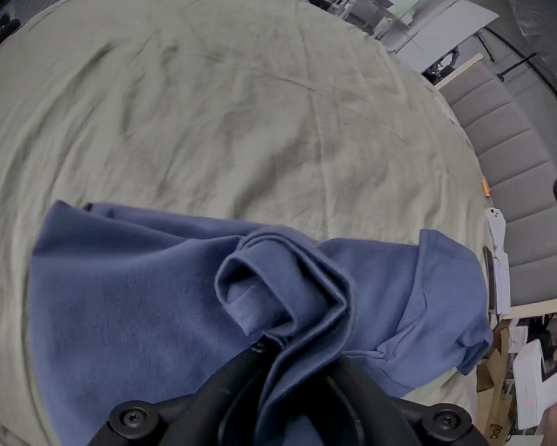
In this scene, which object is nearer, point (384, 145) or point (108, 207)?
point (108, 207)

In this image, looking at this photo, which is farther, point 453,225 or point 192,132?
point 453,225

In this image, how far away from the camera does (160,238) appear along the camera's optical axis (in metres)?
0.110

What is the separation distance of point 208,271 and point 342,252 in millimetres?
97

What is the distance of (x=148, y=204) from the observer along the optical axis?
116 millimetres

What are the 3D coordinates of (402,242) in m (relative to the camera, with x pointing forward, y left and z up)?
(0.199, -0.132, -0.018)

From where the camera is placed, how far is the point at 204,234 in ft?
0.390

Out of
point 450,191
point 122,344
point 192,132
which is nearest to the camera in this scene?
point 122,344

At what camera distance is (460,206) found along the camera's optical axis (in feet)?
1.058

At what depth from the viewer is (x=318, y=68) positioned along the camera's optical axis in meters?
0.256

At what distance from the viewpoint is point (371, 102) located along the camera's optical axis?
28.3 cm

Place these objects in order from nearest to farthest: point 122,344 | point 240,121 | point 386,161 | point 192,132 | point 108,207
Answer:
1. point 122,344
2. point 108,207
3. point 192,132
4. point 240,121
5. point 386,161

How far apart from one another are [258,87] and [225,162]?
106mm

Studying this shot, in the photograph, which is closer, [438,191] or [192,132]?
[192,132]

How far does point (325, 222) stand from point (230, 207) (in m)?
0.074

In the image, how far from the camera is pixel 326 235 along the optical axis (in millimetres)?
160

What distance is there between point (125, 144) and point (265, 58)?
0.653 feet

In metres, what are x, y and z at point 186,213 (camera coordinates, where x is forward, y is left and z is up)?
(0.124, 0.057, 0.007)

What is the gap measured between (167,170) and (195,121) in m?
0.049

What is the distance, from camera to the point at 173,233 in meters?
0.115

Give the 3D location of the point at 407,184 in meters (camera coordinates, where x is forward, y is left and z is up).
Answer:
(0.240, -0.168, 0.054)

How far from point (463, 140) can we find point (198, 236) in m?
0.997

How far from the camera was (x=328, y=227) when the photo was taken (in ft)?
0.536
